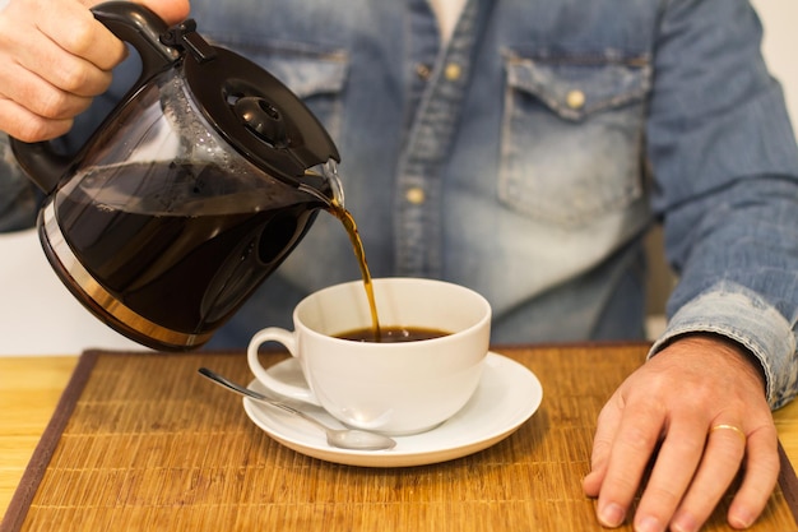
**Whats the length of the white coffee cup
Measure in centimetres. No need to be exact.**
13 centimetres

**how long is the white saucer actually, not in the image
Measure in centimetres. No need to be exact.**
15 centimetres

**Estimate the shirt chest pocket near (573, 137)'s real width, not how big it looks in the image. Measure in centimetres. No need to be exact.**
13 centimetres

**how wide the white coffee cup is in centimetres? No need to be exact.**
8 centimetres

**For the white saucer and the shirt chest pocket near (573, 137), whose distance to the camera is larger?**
The shirt chest pocket

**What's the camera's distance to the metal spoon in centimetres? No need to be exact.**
76 centimetres

